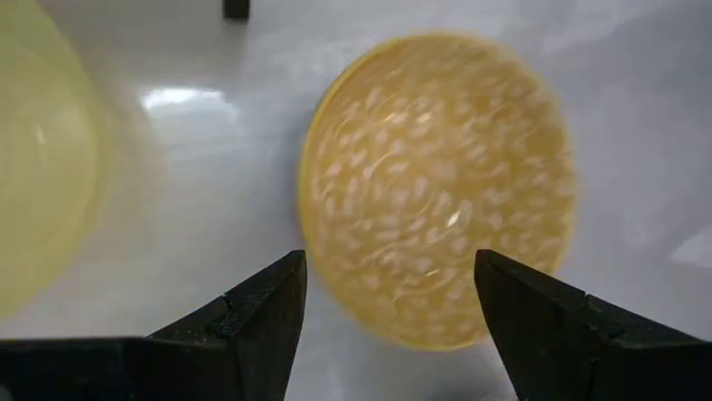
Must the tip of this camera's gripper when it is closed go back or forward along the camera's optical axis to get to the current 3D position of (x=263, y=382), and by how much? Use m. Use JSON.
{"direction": "back", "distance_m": 0.038}

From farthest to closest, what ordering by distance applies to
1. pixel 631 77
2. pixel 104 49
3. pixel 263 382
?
1. pixel 631 77
2. pixel 104 49
3. pixel 263 382

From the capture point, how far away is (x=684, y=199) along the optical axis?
1.032 ft

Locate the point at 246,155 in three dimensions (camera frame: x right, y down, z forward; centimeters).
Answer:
(-6.4, -2.8, 20.3)

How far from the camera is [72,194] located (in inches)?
6.70

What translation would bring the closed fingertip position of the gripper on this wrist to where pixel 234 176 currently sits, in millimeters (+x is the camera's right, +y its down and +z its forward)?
(-80, -35, 92)

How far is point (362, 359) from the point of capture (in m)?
0.21

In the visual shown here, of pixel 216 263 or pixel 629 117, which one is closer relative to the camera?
pixel 216 263

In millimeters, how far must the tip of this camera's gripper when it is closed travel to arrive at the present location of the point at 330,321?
114

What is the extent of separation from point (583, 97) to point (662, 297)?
193 millimetres

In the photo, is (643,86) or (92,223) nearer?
(92,223)

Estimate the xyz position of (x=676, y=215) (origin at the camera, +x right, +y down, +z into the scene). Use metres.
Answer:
(0.278, 0.010, 0.312)

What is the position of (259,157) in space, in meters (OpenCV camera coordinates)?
(-0.057, -0.027, 0.205)

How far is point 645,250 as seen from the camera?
30.1 cm

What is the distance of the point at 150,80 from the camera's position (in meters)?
0.18

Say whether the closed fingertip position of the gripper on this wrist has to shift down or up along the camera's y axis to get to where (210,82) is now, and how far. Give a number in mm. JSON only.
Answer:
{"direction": "up", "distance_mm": 85}

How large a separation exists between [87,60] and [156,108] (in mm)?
36

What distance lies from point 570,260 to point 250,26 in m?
0.27

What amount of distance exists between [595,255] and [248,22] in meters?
0.30

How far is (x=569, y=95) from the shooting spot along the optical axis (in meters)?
0.26

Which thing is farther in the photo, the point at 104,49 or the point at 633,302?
the point at 633,302

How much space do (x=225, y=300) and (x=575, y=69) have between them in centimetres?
29.4

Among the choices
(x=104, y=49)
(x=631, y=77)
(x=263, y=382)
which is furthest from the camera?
(x=631, y=77)

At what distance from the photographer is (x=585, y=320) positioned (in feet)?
0.21

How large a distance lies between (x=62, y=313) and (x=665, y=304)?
43.9cm

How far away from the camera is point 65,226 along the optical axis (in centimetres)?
16.8

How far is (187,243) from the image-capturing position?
194mm
